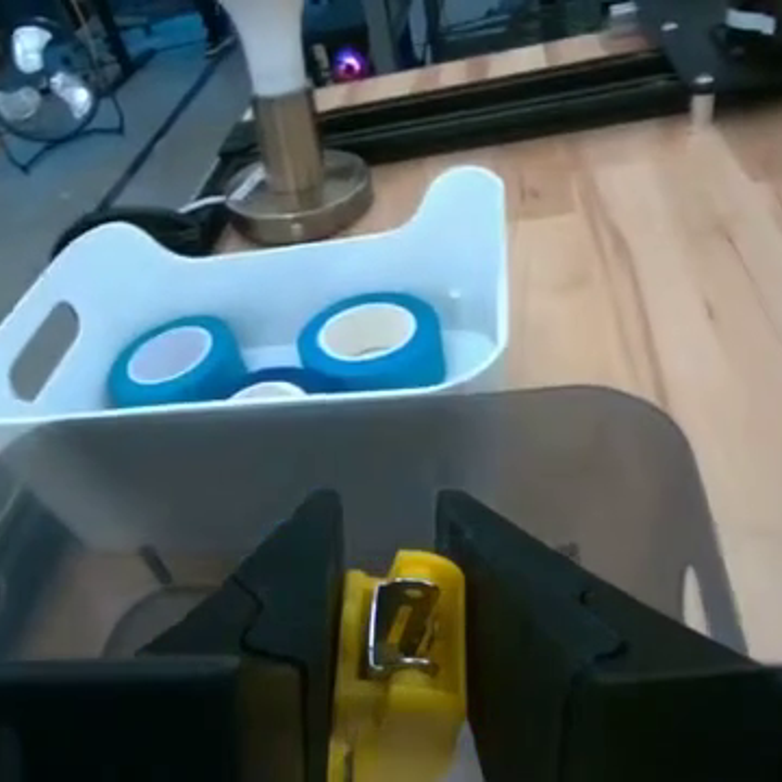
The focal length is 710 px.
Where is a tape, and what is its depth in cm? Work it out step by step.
Position in the image: (372, 337)
Edge pixels: (298, 342), (442, 342)
Span in the image = 442 - 298 = 144 px
True span ~ 6.2 cm
Depth = focal length * true span / span in the image = 710 * 6.2 / 144 = 30.6 cm
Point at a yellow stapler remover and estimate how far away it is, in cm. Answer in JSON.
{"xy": [400, 650], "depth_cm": 8.0}
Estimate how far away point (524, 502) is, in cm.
20.9
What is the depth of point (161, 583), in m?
0.265
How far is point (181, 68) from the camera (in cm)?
399.8
